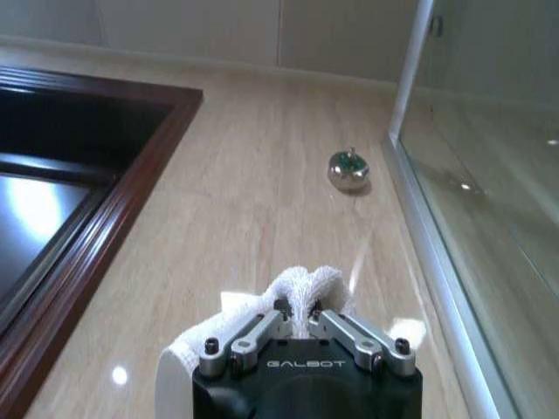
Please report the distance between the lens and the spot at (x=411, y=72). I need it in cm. 63.7
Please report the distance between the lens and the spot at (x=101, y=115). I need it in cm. 80.4
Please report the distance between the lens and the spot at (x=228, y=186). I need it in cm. 60.2
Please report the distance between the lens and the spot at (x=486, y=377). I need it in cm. 35.7
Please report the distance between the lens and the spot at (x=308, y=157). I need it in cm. 69.3
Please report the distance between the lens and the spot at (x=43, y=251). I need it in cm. 59.2
